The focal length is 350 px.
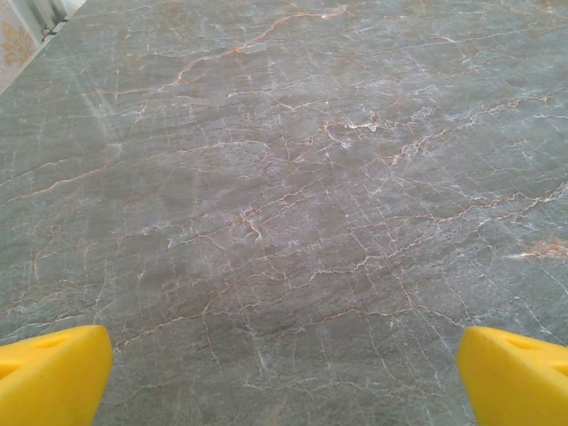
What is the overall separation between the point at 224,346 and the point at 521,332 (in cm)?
13.1

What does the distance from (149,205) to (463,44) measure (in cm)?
28.4

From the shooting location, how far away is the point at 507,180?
20.2 centimetres

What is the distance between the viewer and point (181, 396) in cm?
14.4

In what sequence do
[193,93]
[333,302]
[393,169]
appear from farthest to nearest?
[193,93], [393,169], [333,302]

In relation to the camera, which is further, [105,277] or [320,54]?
[320,54]

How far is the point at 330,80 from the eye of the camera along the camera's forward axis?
0.271 metres

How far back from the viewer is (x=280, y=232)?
0.623 ft

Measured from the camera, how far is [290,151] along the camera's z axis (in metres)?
0.227

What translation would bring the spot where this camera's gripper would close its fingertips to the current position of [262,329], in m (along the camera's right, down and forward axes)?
(-0.009, 0.018, 0.065)

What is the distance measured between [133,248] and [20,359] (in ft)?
0.391

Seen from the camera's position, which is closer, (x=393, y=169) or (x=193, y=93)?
(x=393, y=169)

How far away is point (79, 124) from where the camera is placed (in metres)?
0.257

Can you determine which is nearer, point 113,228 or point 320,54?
point 113,228

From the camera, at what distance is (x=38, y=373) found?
6.9 cm

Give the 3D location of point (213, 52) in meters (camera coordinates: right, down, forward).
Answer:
(-0.058, -0.142, 0.306)

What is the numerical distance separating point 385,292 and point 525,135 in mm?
151

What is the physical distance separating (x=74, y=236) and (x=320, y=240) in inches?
5.44

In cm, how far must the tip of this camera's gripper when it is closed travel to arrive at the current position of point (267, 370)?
6.4

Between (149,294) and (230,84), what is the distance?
0.581 ft

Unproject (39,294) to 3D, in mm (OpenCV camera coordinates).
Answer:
(-122, 41, 176)

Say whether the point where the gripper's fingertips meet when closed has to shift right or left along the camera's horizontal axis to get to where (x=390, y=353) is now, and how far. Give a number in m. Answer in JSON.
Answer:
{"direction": "right", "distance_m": 0.046}

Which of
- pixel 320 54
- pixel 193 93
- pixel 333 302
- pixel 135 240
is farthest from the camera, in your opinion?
pixel 320 54

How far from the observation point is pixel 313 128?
0.239m

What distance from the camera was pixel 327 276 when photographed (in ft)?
0.567

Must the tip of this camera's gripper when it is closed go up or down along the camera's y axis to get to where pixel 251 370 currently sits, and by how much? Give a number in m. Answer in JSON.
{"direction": "down", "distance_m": 0.032}

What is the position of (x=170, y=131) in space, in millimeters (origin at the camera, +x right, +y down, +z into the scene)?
(-77, -58, 246)
